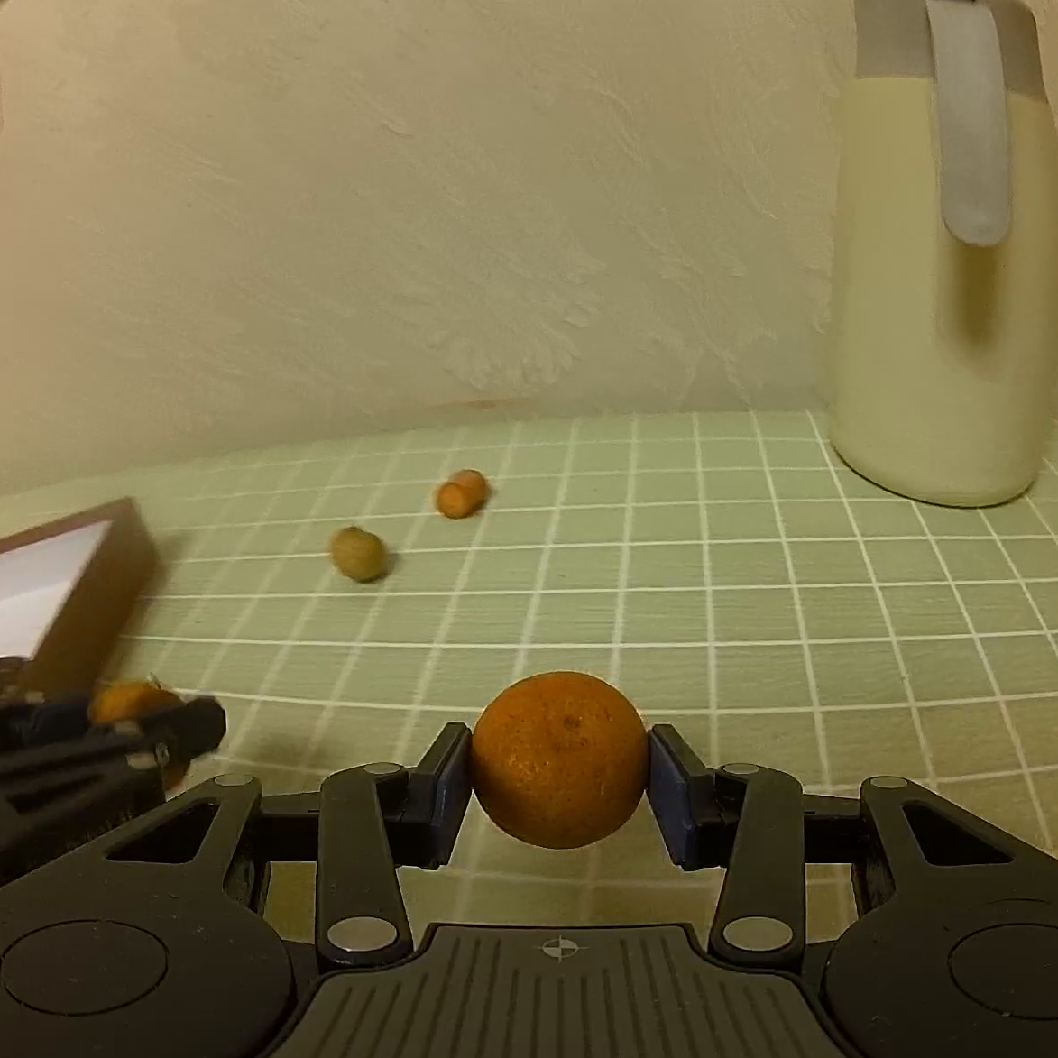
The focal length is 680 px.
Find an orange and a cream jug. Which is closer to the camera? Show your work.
Orange: at (558, 745), depth ≈ 12.5 cm
Cream jug: at (949, 269), depth ≈ 23.7 cm
Compare the depths: 12.5 < 23.7
Closer: orange
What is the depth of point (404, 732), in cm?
24.5
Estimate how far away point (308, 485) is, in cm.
41.4
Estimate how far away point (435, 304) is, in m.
0.422
